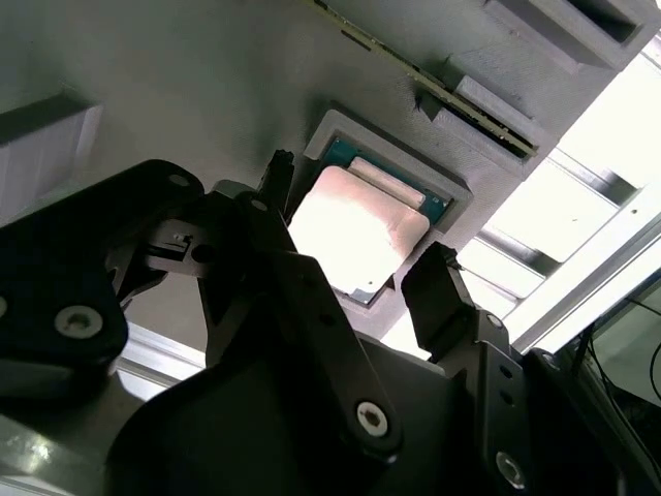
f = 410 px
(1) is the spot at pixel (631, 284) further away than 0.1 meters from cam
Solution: Yes
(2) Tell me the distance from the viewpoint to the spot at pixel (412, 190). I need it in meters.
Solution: 0.138
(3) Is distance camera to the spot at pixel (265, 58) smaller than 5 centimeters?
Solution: No
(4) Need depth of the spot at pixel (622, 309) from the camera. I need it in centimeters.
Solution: 106.0
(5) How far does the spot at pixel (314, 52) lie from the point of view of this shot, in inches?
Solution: 5.1
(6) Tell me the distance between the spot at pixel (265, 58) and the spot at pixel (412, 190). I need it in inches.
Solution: 2.5
